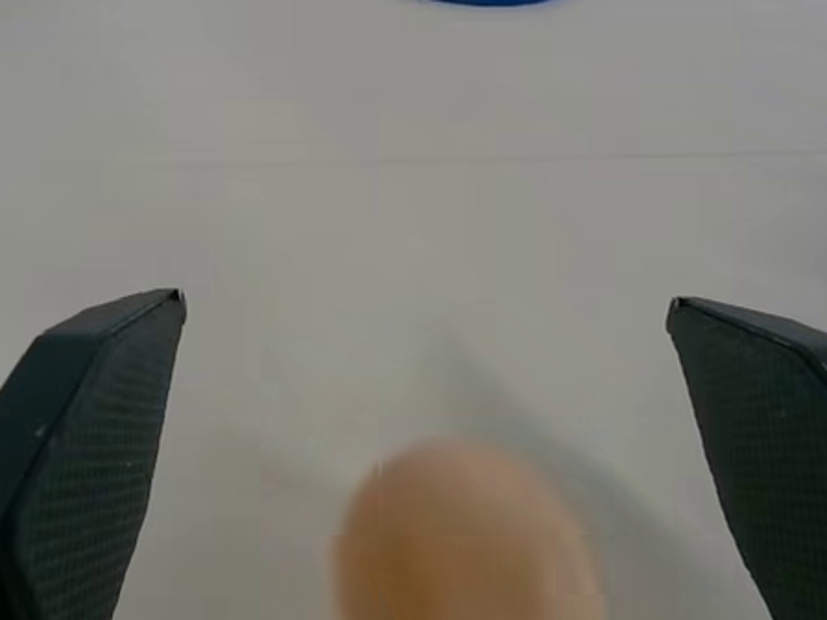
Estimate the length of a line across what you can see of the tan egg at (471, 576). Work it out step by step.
True span ≈ 4.0 cm
Edge pixels: (335, 576), (597, 576)
Span in the image = 597 - 335 = 262 px
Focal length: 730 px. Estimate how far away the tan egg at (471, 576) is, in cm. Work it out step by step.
Depth = focal length · true span / span in the image = 730 · 4.0 / 262 = 11.1 cm
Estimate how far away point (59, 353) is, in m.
0.07
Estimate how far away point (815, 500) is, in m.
0.07
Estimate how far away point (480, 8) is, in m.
0.39
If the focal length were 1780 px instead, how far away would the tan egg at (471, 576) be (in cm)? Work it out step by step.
Depth = focal length · true span / span in the image = 1780 · 4.0 / 262 = 27.2 cm
